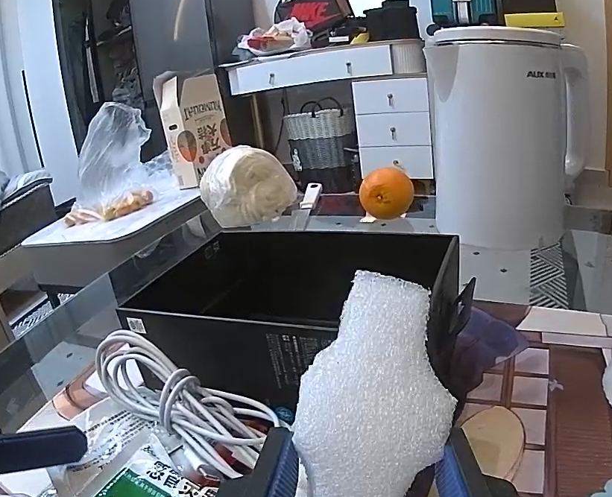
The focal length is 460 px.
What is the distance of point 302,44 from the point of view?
2101mm

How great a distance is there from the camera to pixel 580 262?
385 millimetres

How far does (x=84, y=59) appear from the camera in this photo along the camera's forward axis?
8.544 ft

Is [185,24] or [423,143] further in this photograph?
[185,24]

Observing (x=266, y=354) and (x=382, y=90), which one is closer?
(x=266, y=354)

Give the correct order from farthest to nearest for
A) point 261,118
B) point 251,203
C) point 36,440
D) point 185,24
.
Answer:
1. point 261,118
2. point 185,24
3. point 251,203
4. point 36,440

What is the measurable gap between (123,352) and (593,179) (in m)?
2.470

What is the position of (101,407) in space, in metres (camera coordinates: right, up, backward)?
(-0.118, -0.083, -0.228)

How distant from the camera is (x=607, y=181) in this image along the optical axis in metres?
2.065

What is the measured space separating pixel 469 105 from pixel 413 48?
169.6cm

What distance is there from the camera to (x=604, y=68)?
183.6cm

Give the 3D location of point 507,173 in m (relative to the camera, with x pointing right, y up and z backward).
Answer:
(0.191, 0.079, -0.410)

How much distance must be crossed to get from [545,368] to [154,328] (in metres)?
0.236

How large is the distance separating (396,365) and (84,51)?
10.503 feet

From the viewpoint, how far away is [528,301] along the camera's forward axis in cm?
33.3

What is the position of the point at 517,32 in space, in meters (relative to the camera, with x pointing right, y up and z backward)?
(0.183, 0.208, -0.356)

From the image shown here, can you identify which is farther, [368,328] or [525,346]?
[525,346]

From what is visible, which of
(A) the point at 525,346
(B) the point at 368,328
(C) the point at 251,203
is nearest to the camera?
(B) the point at 368,328

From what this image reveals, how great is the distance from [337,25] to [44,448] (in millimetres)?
2306

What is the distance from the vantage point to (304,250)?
0.321m

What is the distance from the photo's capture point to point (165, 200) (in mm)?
1267

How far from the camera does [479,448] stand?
204 mm

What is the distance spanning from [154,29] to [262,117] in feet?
2.694
